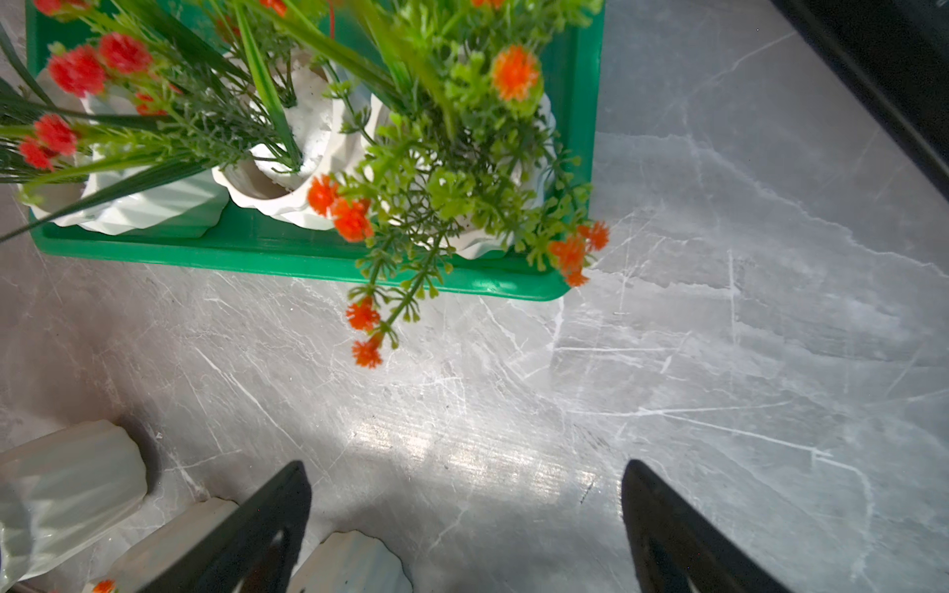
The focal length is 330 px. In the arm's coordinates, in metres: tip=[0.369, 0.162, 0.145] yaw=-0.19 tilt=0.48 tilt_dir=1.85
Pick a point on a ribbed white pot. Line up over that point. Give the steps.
Ribbed white pot: pixel (70, 476)
Spot straight below the gripper: (512, 363)
Error right in the image ≈ -0.342 m
Error up in the image ≈ -0.095 m
Image right, in the arm's axes = (cos(yaw), sin(yaw)) = (cos(-0.19), sin(-0.19)) = (0.982, -0.189)
Image up, in the arm's axes = (-sin(yaw), cos(yaw)) = (0.189, 0.982)
Move = error right × image right + error up × image up = -0.342 × (0.982, -0.189) + (-0.095) × (0.189, 0.982) = (-0.354, -0.029) m
New position = tip + move = (0.369, 0.162) + (-0.354, -0.029) = (0.015, 0.133) m
Length of the move = √((-0.354)² + (-0.029)²) = 0.355 m
Lined up already (within 0.02 m)? 0.355 ≥ 0.02, so no
